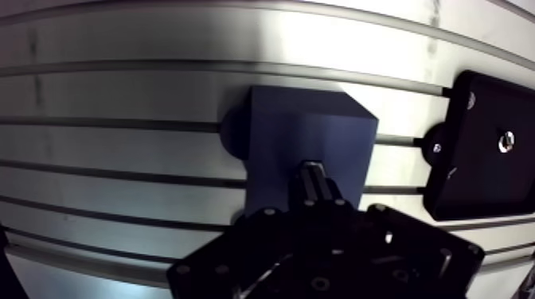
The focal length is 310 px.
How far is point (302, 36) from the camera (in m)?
0.214
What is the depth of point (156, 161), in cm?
25.4
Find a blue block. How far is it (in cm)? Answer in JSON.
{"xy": [313, 125], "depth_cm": 16.8}
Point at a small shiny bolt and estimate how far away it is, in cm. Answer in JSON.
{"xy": [437, 148], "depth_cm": 24.1}
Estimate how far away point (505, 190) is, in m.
0.272
